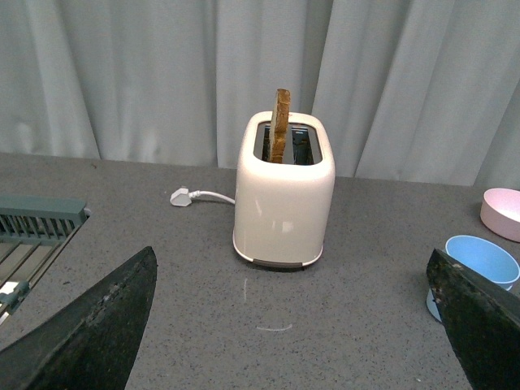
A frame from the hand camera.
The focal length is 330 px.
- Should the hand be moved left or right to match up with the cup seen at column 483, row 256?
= right
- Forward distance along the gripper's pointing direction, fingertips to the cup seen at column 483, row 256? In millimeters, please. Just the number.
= 244
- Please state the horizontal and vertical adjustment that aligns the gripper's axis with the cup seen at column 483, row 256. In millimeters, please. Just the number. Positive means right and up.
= 280, -205
